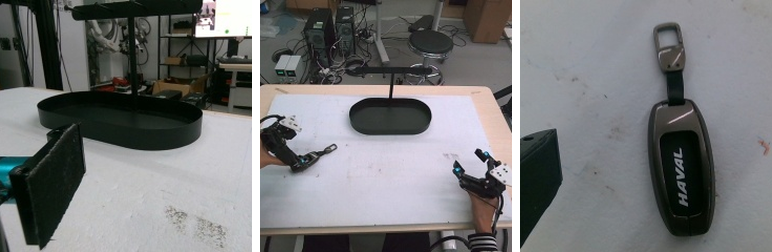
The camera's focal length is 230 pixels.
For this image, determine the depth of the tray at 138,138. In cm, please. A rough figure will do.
29
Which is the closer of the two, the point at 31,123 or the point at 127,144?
point at 127,144
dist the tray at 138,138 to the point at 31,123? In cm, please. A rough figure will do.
21
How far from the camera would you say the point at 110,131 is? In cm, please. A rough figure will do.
31
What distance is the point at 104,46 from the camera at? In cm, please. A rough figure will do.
284
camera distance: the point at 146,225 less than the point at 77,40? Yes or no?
yes
